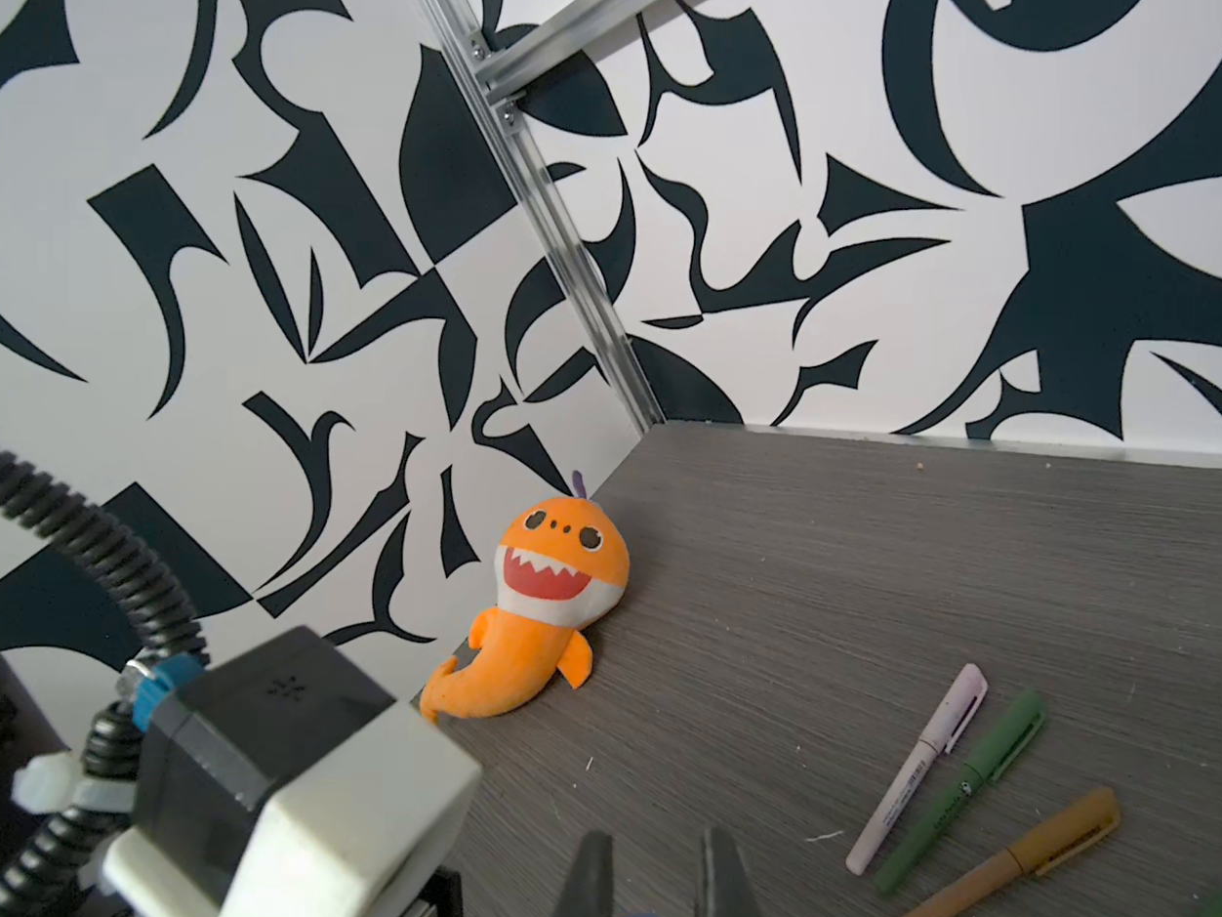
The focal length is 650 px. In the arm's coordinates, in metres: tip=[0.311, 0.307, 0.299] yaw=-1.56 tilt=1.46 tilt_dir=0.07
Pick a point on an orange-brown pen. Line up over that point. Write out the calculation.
Orange-brown pen: at (995, 871)
Going straight down, the gripper lands: below the picture
Gap right in the picture ≈ 0.055 m
Gap up in the picture ≈ 0.119 m
Picture right, in the arm's axes = (cos(yaw), sin(yaw)) = (cos(-1.56), sin(-1.56)) = (0.011, -1.000)
Picture up, in the arm's axes = (-sin(yaw), cos(yaw)) = (1.000, 0.011)
Move = gap right × picture right + gap up × picture up = 0.055 × (0.011, -1.000) + 0.119 × (1.000, 0.011) = (0.120, -0.054) m
New position = tip + move = (0.311, 0.307) + (0.120, -0.054) = (0.431, 0.253) m
Length of the move = √(0.120² + (-0.054)²) = 0.132 m
Already lined up (within 0.02 m)? 0.132 ≥ 0.02, so no
